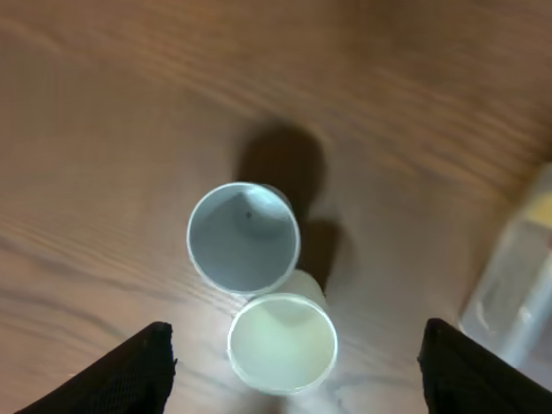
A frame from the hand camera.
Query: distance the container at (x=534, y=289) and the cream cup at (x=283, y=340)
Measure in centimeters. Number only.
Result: 18.7
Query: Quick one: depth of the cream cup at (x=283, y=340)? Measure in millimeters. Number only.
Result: 311
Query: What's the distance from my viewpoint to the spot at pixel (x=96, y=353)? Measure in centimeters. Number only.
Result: 37.8
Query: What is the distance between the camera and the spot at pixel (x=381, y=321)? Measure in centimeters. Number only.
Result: 33.8
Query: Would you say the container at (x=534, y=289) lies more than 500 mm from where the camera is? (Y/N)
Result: N.
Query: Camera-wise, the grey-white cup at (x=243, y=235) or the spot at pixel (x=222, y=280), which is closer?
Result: spot at pixel (x=222, y=280)
